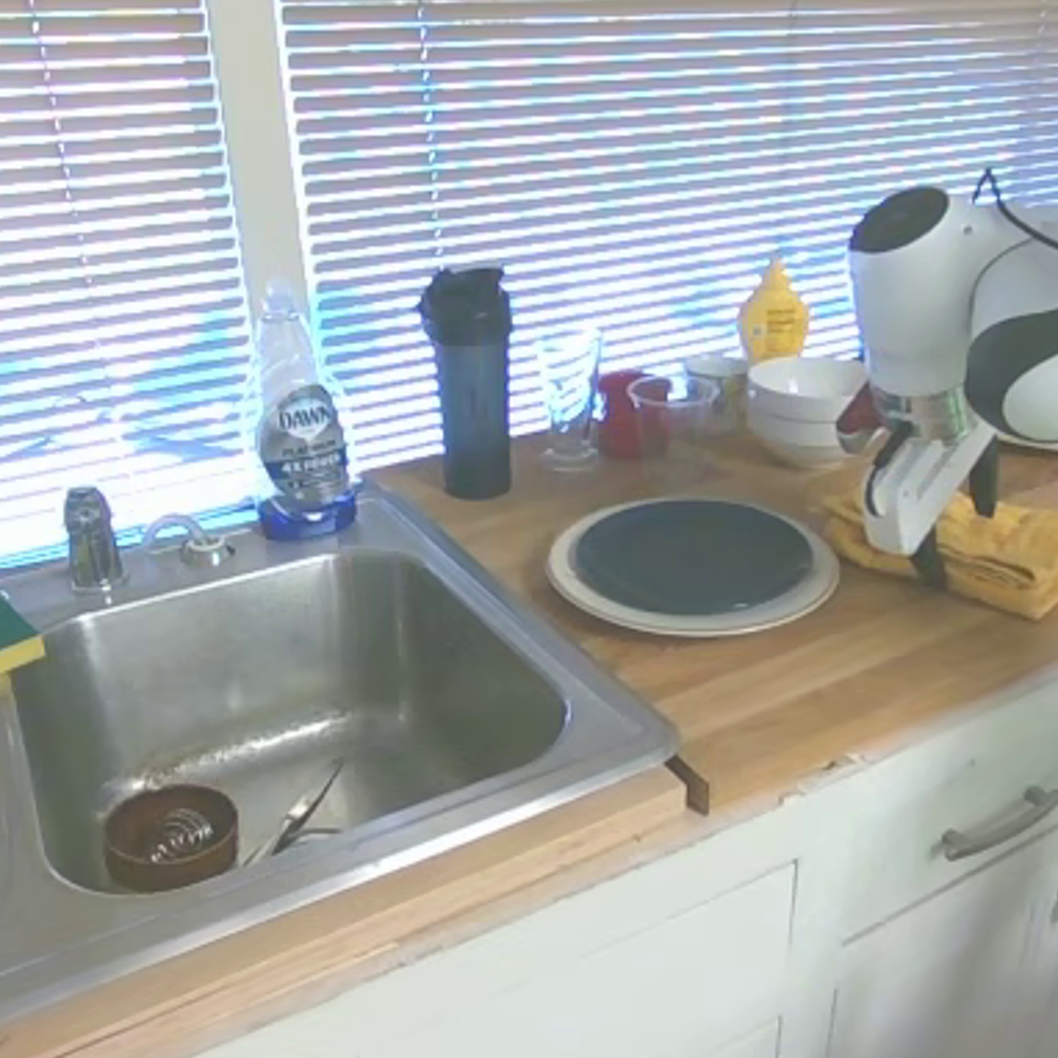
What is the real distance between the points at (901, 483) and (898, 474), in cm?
0.7
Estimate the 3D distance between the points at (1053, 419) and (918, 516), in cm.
18.3
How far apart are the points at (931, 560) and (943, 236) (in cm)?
29.9
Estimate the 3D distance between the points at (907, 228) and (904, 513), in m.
0.218
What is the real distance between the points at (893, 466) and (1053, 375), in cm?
18.0
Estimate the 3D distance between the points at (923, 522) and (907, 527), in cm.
2.7
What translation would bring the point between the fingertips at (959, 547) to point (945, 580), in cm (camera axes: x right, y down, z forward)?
-2.4, 2.8, -3.1
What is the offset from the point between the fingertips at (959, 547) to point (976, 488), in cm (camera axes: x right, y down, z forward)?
1.1, -5.1, -0.8
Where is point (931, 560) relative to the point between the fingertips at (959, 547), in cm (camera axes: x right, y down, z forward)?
-4.5, 1.0, -5.7
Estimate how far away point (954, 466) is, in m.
0.879
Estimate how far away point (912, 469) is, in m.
0.831
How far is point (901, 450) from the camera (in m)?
0.840
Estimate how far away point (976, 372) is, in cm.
70.3
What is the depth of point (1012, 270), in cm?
72.2
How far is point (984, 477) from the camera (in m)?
0.950
